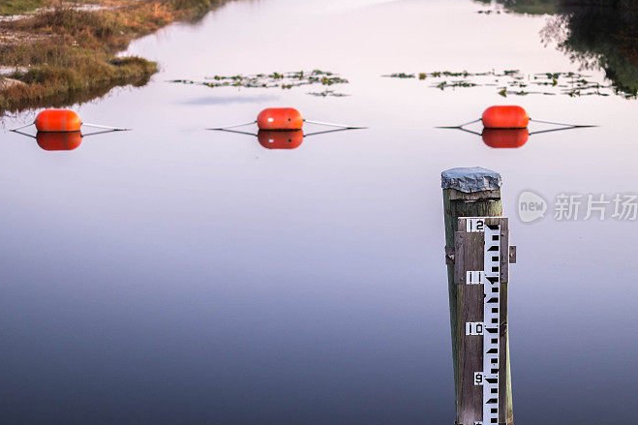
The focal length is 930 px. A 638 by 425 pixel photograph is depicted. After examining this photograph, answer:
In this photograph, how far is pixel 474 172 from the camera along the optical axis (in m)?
5.49

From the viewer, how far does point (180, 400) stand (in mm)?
7207

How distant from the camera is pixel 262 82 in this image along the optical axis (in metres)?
25.7

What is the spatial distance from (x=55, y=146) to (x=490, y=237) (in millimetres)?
13168

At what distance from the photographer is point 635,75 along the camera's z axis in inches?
960

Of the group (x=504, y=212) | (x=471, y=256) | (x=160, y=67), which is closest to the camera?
(x=471, y=256)

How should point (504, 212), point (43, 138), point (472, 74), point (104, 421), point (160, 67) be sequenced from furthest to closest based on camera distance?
point (160, 67) → point (472, 74) → point (43, 138) → point (504, 212) → point (104, 421)

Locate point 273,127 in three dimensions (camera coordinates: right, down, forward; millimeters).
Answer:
(-865, -1621, 17725)

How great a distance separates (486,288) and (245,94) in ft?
60.7

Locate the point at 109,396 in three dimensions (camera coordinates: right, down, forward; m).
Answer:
(-1.63, 1.44, 7.32)

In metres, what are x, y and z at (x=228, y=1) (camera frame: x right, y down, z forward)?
(-7.00, -16.43, 72.57)

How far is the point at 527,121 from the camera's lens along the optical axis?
16795mm

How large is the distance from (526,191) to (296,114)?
19.2 feet

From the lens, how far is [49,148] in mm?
17141

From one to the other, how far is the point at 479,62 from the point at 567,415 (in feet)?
75.6

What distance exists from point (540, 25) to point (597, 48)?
11182 millimetres

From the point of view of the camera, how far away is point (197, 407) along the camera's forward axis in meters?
7.10

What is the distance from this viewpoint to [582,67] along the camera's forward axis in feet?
87.8

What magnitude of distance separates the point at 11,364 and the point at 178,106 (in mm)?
14514

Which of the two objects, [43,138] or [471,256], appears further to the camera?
[43,138]

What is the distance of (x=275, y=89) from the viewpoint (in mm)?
24132

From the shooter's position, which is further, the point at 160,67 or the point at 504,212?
the point at 160,67

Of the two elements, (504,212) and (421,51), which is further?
(421,51)
